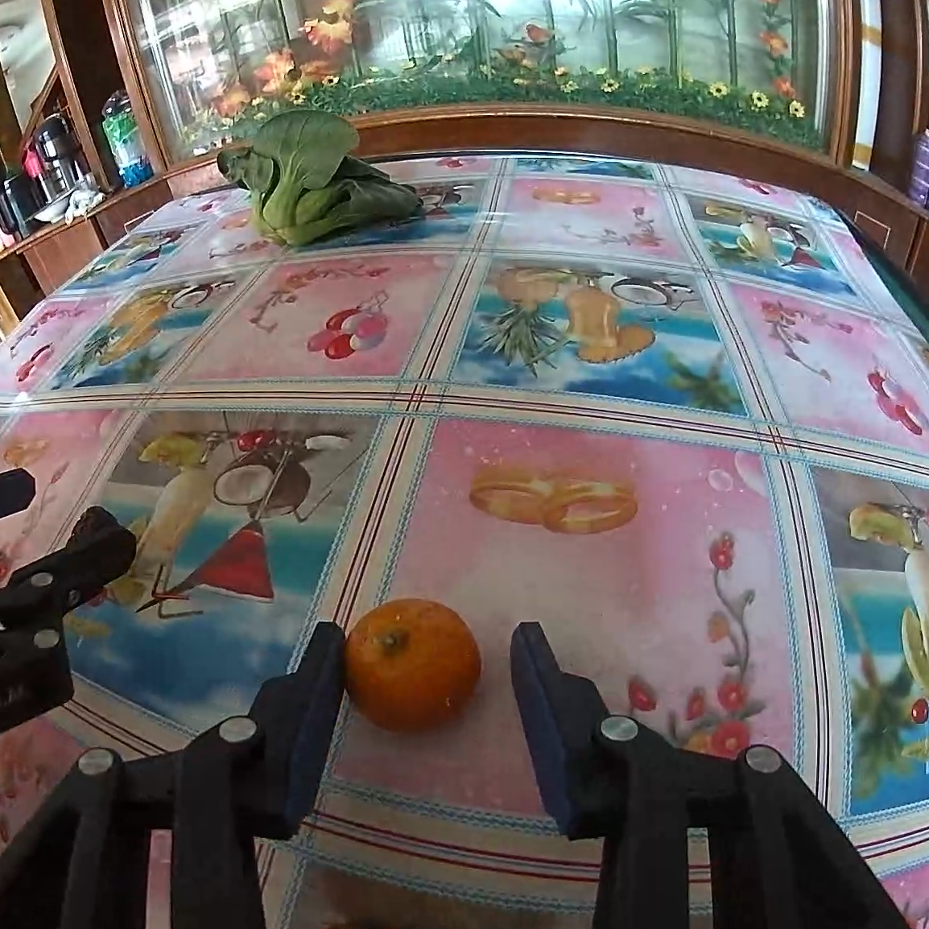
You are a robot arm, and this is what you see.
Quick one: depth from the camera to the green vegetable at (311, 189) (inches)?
Depth: 11.2 inches.
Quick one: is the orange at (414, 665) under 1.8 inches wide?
Yes
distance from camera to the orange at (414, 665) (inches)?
About 4.0 inches from the camera.
